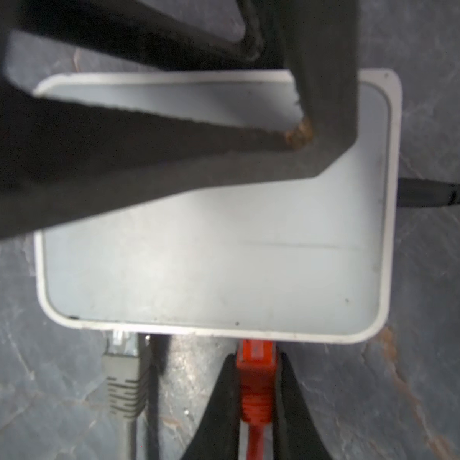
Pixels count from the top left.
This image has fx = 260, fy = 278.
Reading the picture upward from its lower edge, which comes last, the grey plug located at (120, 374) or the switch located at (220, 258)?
The switch
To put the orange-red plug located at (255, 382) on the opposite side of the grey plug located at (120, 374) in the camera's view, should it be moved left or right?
Left
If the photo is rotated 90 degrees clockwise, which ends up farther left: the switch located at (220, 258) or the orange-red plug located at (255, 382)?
The orange-red plug
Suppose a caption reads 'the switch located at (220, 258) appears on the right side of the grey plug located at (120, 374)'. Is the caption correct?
Yes
